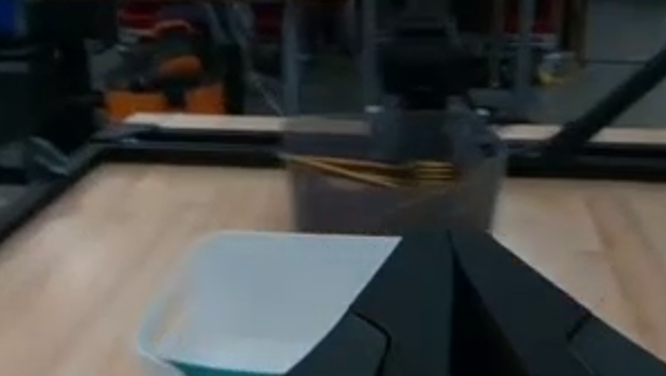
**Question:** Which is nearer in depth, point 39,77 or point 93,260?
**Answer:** Point 93,260

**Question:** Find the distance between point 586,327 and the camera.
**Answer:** About 2.8 in

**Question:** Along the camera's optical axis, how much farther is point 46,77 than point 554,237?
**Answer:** About 91.5 in

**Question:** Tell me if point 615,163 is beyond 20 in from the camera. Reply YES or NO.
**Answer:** YES

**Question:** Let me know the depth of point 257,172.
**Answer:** About 31.8 in

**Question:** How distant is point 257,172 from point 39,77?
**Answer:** About 94.9 in

